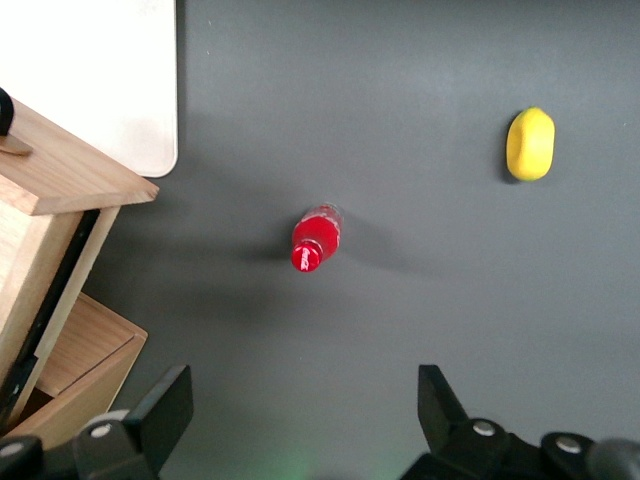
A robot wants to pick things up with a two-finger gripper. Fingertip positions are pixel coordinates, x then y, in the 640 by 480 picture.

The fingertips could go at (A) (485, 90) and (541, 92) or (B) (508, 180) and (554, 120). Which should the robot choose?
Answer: B

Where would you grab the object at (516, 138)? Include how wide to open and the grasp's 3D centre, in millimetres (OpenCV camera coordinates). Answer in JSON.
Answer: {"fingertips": [[498, 140], [557, 143]], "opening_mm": 72, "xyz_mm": [253, -122, 477]}

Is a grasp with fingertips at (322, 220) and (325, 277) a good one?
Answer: Yes

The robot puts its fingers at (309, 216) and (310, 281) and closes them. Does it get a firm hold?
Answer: Yes

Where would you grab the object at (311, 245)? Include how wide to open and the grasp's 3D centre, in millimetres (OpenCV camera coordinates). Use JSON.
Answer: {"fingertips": [[278, 267], [345, 237]], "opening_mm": 75, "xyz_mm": [-13, 13, 387]}

